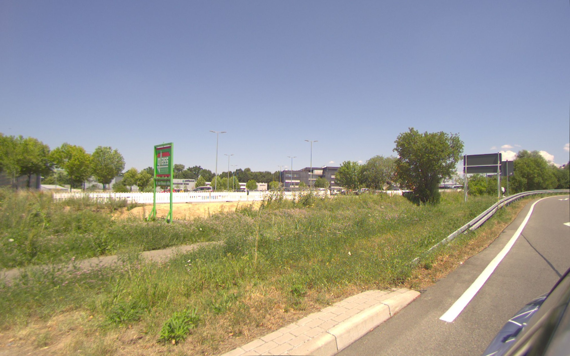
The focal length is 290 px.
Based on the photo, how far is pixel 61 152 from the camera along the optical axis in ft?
175

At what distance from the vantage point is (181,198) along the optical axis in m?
29.4

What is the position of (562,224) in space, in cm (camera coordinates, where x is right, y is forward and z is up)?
(1027, 1075, -174)

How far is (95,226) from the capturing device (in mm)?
9529

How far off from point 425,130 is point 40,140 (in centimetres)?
6293

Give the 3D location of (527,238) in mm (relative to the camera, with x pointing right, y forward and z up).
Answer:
(6677, 7982, -1656)

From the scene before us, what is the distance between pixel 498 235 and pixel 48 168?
2711 inches

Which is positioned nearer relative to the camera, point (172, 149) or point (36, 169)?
point (172, 149)

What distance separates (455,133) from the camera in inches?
1210

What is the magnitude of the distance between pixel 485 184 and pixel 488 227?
148ft

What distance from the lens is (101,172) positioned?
6621 cm

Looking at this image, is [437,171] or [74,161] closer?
[437,171]

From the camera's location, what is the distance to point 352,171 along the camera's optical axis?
7718cm

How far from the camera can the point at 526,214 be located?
46.7 ft

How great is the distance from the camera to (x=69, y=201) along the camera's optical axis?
23088mm

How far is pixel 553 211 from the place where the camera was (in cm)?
1533

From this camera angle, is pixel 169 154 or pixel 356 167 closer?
pixel 169 154

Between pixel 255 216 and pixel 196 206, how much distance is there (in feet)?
46.3

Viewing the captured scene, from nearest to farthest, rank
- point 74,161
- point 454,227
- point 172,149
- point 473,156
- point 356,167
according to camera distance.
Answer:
point 454,227
point 172,149
point 473,156
point 74,161
point 356,167

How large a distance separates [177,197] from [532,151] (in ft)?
264

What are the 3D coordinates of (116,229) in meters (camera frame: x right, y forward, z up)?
(-5.49, 9.85, -1.78)

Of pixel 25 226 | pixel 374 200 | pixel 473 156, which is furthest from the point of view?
pixel 374 200

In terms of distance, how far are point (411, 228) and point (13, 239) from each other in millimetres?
11207
